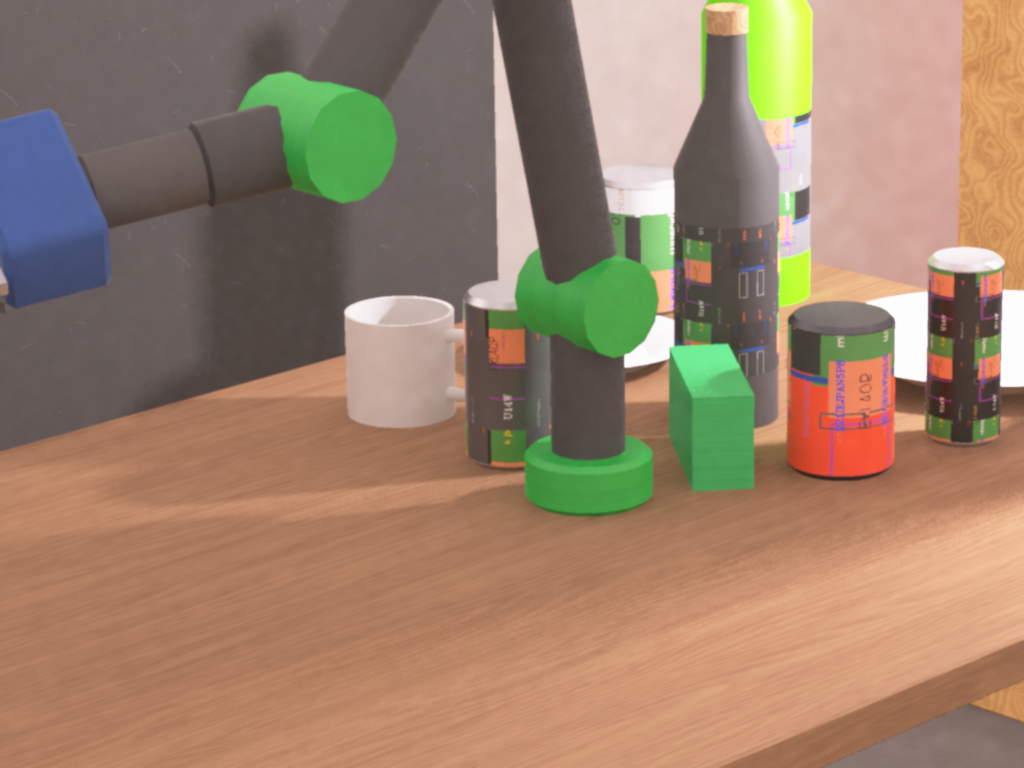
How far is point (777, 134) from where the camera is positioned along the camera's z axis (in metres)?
2.82

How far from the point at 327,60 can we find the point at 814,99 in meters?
3.30

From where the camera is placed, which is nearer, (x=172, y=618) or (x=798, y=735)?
(x=798, y=735)

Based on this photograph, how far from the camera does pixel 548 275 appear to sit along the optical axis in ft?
7.73

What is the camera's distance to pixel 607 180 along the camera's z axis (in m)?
2.82

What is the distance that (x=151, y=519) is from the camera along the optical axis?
2389 mm

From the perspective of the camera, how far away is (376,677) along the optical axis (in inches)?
83.04

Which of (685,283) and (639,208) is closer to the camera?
(685,283)

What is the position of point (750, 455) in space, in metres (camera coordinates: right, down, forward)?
(0.162, 0.049, 2.422)

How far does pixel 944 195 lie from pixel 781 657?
132.16 inches

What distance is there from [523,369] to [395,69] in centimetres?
38.7

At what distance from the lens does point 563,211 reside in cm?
232.3

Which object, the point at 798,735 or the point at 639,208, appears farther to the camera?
the point at 639,208

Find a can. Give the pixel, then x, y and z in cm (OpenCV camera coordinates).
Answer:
[964, 347], at (31.6, -2.5, 248.1)

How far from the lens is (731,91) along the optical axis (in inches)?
98.49

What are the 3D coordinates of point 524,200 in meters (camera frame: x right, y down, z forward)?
(0.019, -0.274, 5.302)

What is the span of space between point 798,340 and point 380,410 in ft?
1.08

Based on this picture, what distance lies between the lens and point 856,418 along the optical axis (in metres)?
2.42

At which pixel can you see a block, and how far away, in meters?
[711,417], 2.411 meters
